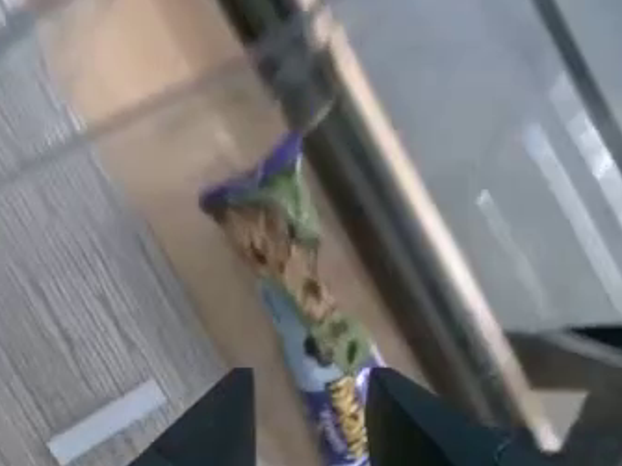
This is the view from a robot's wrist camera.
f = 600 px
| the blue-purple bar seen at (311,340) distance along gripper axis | 10.2 cm |
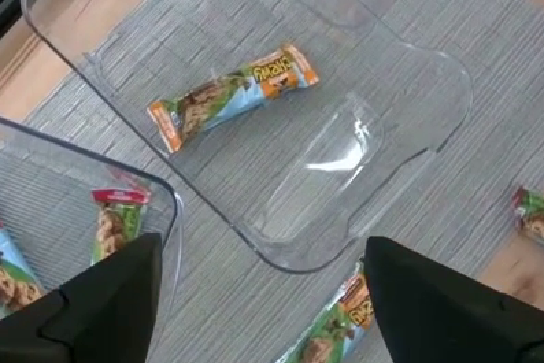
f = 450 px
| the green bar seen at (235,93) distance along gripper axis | 25.5 cm |
